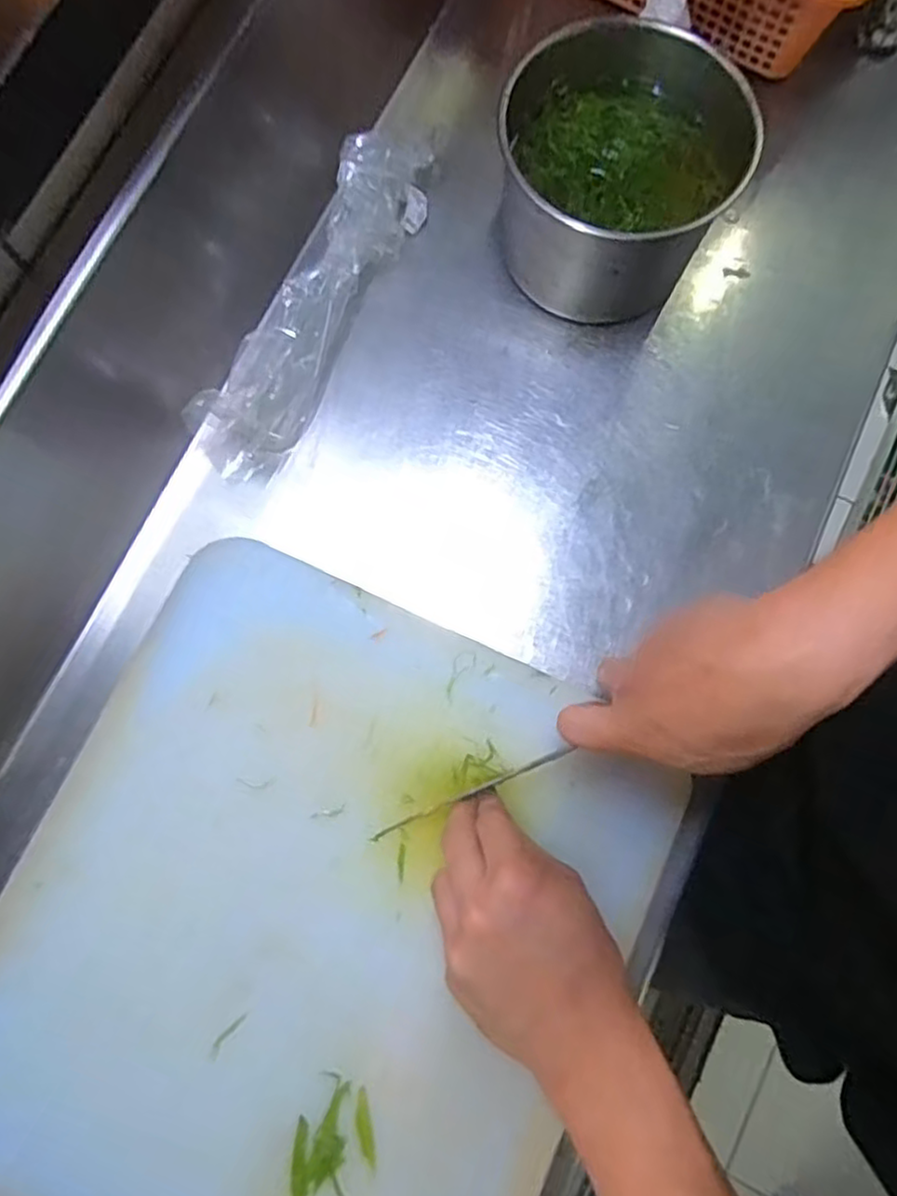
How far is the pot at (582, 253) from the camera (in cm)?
47.6
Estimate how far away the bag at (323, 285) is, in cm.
48.9
